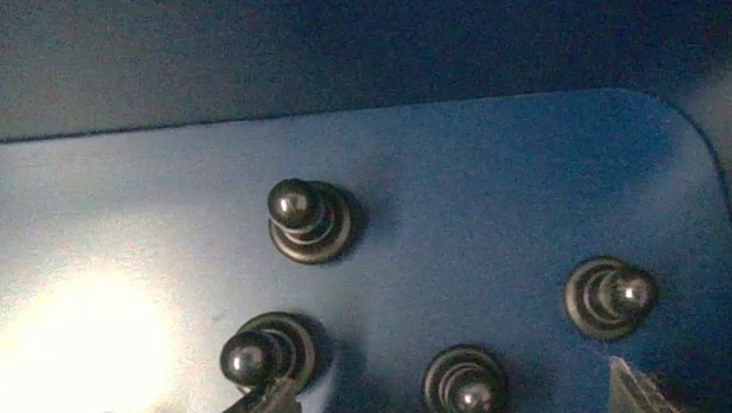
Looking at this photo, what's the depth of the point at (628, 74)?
about 11.1 cm
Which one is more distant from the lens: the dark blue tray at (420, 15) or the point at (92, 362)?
the point at (92, 362)
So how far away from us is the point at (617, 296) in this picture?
about 9.0 cm
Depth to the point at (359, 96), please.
about 11.5 cm
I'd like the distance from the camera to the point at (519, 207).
about 11.5 cm
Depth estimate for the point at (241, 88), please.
about 10.8 cm
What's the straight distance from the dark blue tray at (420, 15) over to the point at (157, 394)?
about 8.1 cm
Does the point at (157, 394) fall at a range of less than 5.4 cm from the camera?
nope
